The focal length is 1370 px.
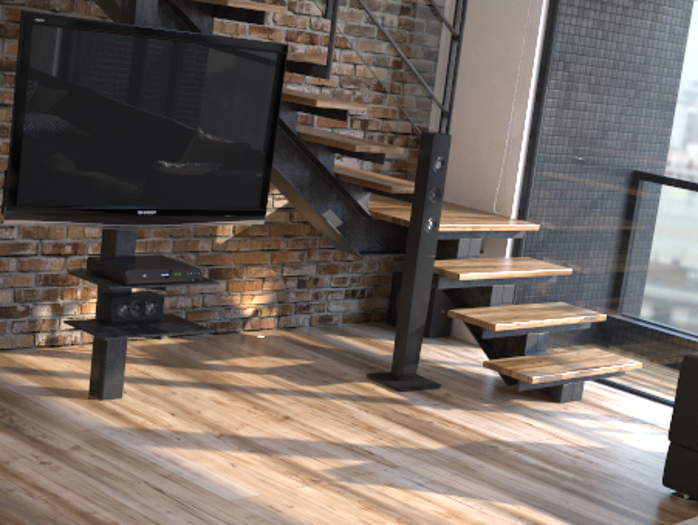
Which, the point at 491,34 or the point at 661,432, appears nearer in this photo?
the point at 661,432

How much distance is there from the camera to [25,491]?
15.1 ft

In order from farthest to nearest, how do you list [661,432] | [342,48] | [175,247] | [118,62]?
[342,48] > [175,247] > [661,432] > [118,62]

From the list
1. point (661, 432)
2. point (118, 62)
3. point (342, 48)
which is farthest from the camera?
point (342, 48)

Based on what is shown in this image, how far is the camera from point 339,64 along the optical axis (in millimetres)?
7310

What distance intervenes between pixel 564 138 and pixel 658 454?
6.67 feet

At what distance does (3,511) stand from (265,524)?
82 centimetres

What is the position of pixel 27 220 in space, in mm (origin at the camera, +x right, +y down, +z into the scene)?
(-1166, -148, 5177)

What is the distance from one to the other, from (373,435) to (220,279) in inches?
67.1

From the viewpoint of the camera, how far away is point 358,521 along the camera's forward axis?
4.66m

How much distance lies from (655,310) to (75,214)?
3.02 meters

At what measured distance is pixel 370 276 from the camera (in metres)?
7.79

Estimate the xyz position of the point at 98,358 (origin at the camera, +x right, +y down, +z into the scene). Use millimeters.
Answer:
(-1018, 396, 5733)

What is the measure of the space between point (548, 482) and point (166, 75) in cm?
217

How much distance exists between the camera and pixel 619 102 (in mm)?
6969

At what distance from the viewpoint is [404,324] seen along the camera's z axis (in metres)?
6.49

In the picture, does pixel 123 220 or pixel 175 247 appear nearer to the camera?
pixel 123 220

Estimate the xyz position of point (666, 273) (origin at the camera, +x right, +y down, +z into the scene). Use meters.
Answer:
(1.59, 0.05, 6.78)

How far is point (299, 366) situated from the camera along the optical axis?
21.9ft

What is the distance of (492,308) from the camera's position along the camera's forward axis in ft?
22.2

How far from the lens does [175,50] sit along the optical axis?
17.8ft

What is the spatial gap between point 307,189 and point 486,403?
4.43 ft

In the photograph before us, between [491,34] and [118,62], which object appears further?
[491,34]
